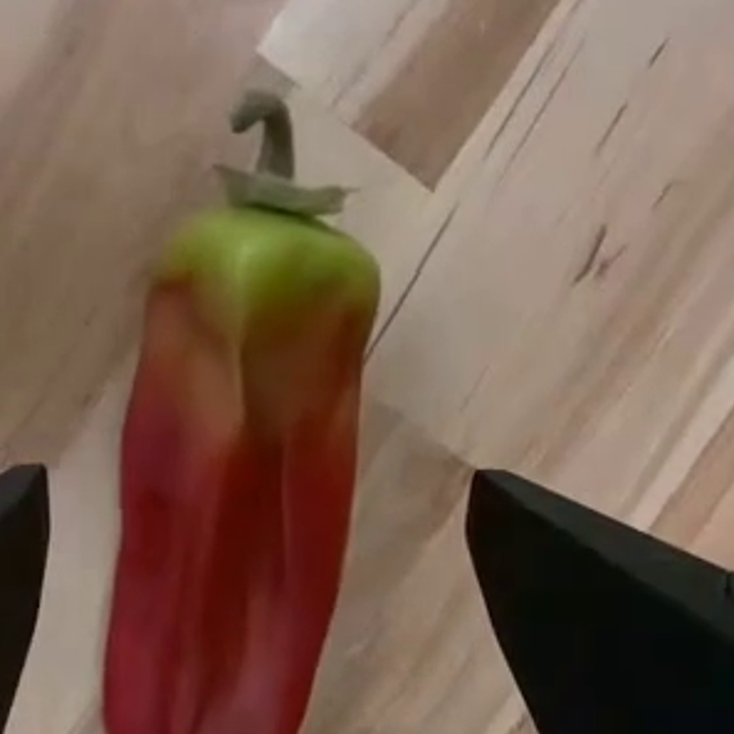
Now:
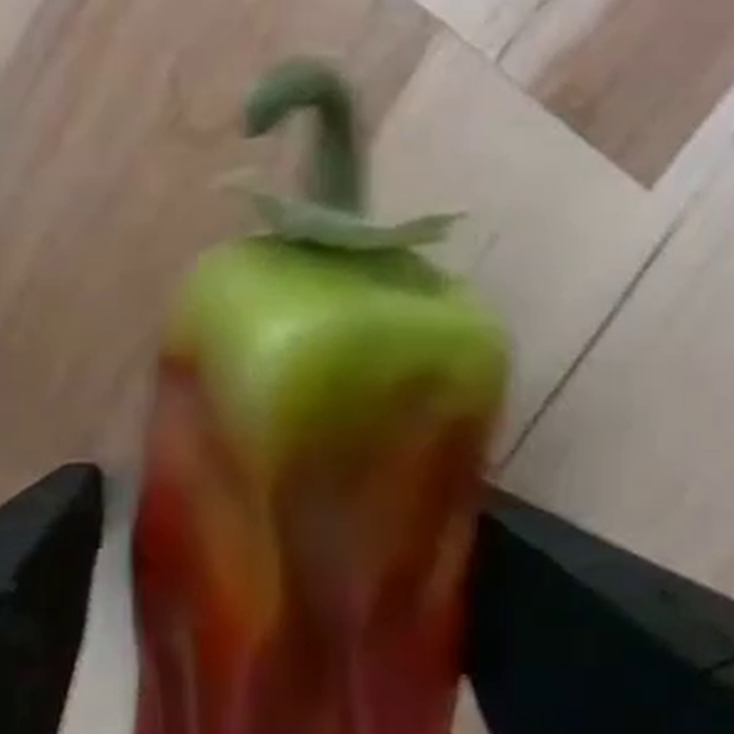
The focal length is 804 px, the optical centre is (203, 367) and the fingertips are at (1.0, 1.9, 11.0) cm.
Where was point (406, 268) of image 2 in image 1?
[316, 224]
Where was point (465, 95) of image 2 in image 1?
[312, 130]
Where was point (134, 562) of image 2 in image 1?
[124, 440]
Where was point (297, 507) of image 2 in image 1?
[255, 358]
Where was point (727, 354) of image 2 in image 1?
[491, 302]
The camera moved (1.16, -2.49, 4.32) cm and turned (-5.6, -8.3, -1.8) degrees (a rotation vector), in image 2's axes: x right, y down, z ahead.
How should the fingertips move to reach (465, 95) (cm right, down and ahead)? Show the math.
In image 1: (312, 130)
Lens distortion: small
Without the rotation = (312, 130) rotated by (5.6, 8.3, 1.8) degrees = (449, 38)
Shift in y = 38 − 95 = -57 px
Pixels from centre = 38 − 367 = -329 px
Depth = (focal length × move down − pixels from centre × move ahead) ÷ shift = (804 × (-2.49) − (-329) × 4.32) ÷ (-57) = (-2001.96 − (-1421.28)) ÷ (-57) = -580.68 ÷ (-57) = 10.2 cm
Right of the camera = (x − centre x) × depth ÷ focal length = (465 − 203) × 10.2 ÷ 804 = 3.3 cm
Down from the camera = (y − centre y) × depth ÷ focal length = (95 − 367) × 10.2 ÷ 804 = -3.5 cm
Offset = (right, down, depth) − fingertips = (3.3, -3.5, 10.2) − (1.0, 1.9, 11.0) = (2.3, -5.4, -0.8) cm
Between the fingers? no
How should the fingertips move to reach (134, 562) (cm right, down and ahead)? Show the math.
In image 1: (124, 440)
Lens distortion: small
Without the rotation = (124, 440) rotated by (5.6, 8.3, 1.8) degrees = (240, 360)
Shift in y = 360 − 562 = -202 px
Pixels from centre = 360 − 367 = -7 px
Depth = (focal length × move down − pixels from centre × move ahead) ÷ shift = (804 × (-2.49) − (-7) × 4.32) ÷ (-202) = (-2001.96 − (-30.24)) ÷ (-202) = -1971.72 ÷ (-202) = 9.8 cm
Right of the camera = (x − centre x) × depth ÷ focal length = (134 − 203) × 9.8 ÷ 804 = -0.8 cm
Down from the camera = (y − centre y) × depth ÷ focal length = (562 − 367) × 9.8 ÷ 804 = 2.4 cm
Offset = (right, down, depth) − fingertips = (-0.8, 2.4, 9.8) − (1.0, 1.9, 11.0) = (-1.8, 0.5, -1.2) cm
Between the fingers? yes
